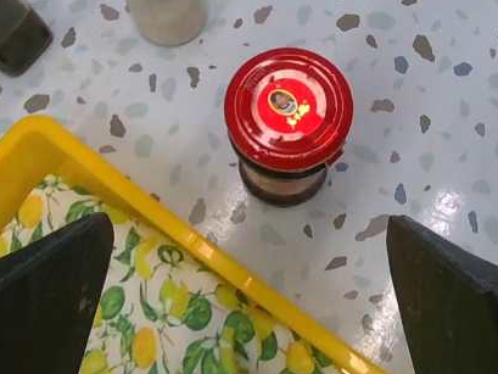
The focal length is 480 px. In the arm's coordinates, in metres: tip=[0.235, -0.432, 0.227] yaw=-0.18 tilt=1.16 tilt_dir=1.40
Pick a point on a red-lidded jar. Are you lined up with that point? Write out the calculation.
Red-lidded jar: pixel (289, 100)
Spot straight below the gripper: (267, 271)
Offset right in the picture ~ 0.015 m
Offset up in the picture ~ 0.075 m
Picture right, in the arm's axes = (cos(yaw), sin(yaw)) = (cos(-0.18), sin(-0.18)) = (0.984, -0.179)
Picture up, in the arm's axes = (-sin(yaw), cos(yaw)) = (0.179, 0.984)
Move = offset right * picture right + offset up * picture up = 0.015 * (0.984, -0.179) + 0.075 * (0.179, 0.984) = (0.028, 0.071) m
Goal = tip + move = (0.235, -0.432) + (0.028, 0.071) = (0.263, -0.361) m
Length of the move = sqrt(0.028**2 + 0.071**2) = 0.076 m
Lined up (within 0.02 m)? 0.076 >= 0.02, so no
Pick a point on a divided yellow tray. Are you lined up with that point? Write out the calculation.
Divided yellow tray: pixel (38, 149)
Spot straight below the gripper: (267, 271)
Offset right in the picture ~ -0.158 m
Offset up in the picture ~ 0.078 m
Picture right, in the arm's axes = (cos(yaw), sin(yaw)) = (cos(-0.18), sin(-0.18)) = (0.984, -0.179)
Picture up, in the arm's axes = (-sin(yaw), cos(yaw)) = (0.179, 0.984)
Move = offset right * picture right + offset up * picture up = -0.158 * (0.984, -0.179) + 0.078 * (0.179, 0.984) = (-0.142, 0.105) m
Goal = tip + move = (0.235, -0.432) + (-0.142, 0.105) = (0.093, -0.327) m
Length of the move = sqrt((-0.142)**2 + 0.105**2) = 0.177 m
Lined up (within 0.02 m)? 0.177 >= 0.02, so no
